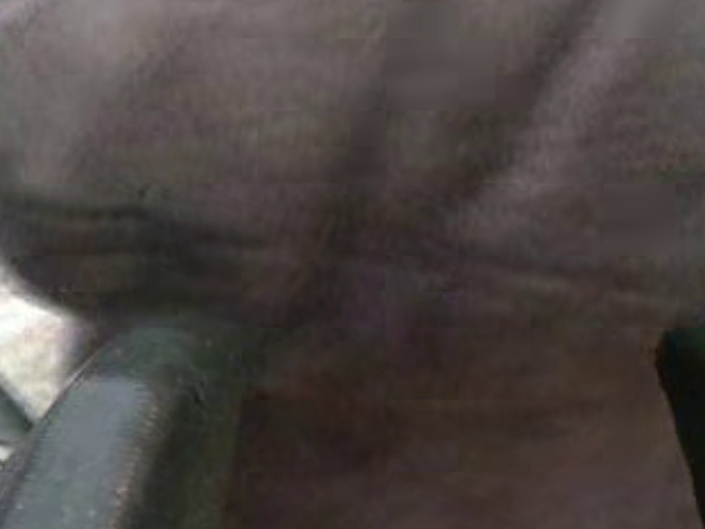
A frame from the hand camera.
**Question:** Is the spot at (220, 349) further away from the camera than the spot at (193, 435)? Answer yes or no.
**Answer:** Yes.

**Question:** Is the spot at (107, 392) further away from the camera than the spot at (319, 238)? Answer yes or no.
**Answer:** No.

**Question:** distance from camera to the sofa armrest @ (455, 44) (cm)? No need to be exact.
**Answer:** ~11 cm.

